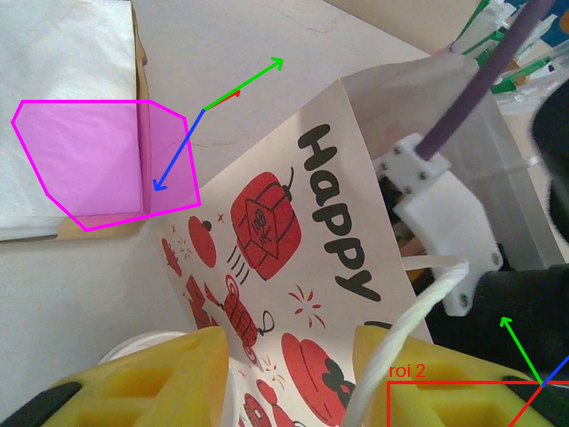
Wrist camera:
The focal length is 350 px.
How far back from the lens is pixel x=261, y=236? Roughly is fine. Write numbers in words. Seventeen centimetres.
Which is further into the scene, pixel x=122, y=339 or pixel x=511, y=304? Pixel x=122, y=339.
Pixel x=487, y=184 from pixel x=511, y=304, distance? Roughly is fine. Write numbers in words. Eight centimetres.
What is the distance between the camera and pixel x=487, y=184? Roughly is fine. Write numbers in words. Nineteen centimetres.
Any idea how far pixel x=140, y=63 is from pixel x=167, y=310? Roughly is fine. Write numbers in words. Twenty-three centimetres.
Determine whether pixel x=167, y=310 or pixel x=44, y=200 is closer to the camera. Pixel x=44, y=200.
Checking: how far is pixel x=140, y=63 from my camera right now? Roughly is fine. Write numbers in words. Thirty-one centimetres.
